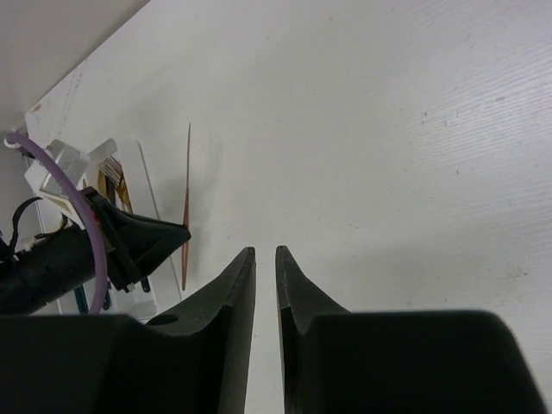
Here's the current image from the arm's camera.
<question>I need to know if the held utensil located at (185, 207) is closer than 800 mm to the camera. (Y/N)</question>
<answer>Y</answer>
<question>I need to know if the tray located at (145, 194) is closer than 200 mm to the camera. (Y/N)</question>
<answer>N</answer>
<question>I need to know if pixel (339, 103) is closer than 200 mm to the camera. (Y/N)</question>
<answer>N</answer>
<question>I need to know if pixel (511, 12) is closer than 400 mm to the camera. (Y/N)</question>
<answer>Y</answer>
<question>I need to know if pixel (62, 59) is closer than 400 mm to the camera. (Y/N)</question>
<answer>N</answer>
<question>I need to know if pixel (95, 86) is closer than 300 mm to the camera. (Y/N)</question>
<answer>N</answer>
